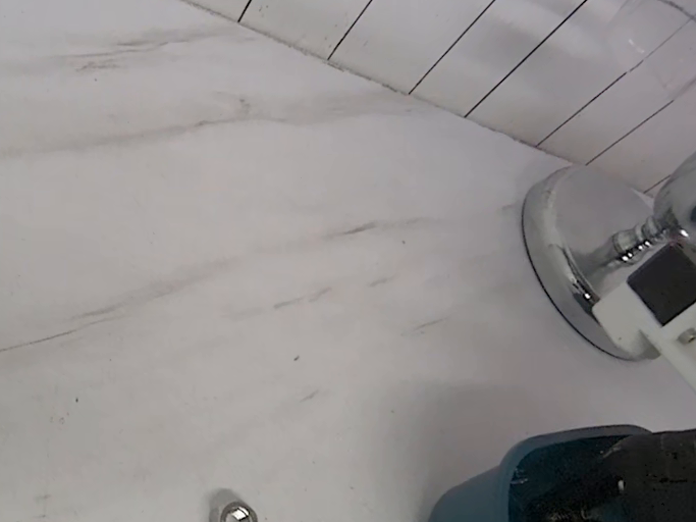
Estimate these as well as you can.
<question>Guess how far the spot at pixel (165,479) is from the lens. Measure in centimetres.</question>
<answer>approx. 30.2 centimetres</answer>
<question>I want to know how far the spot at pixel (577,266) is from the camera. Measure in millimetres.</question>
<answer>approx. 557 millimetres</answer>
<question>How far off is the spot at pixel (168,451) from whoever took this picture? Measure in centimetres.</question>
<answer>approx. 31.0 centimetres</answer>
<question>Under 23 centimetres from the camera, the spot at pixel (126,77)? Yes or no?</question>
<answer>no</answer>
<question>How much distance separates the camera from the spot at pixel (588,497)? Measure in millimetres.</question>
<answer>approx. 367 millimetres</answer>
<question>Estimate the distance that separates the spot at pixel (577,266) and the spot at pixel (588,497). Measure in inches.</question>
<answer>approx. 8.6 inches</answer>
